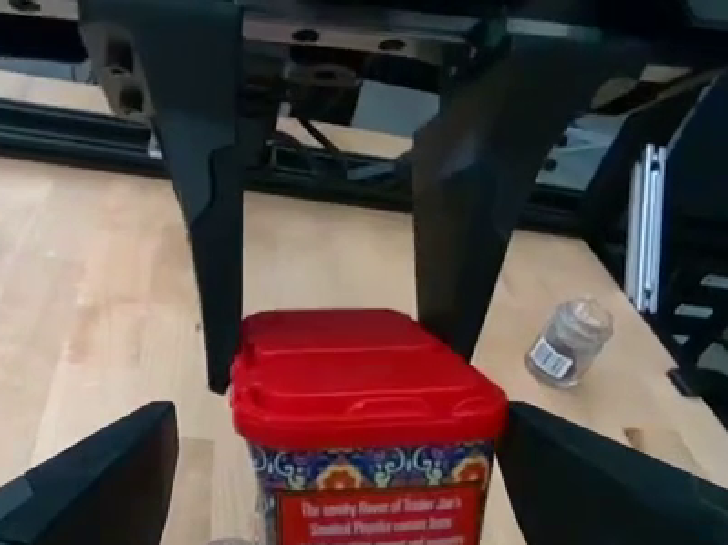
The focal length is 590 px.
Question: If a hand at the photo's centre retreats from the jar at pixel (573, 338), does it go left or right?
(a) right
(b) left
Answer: b

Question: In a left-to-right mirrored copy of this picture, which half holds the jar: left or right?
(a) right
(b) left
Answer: b

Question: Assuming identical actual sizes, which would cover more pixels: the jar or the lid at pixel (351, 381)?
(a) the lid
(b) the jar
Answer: a

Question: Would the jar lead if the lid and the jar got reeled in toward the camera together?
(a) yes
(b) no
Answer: b

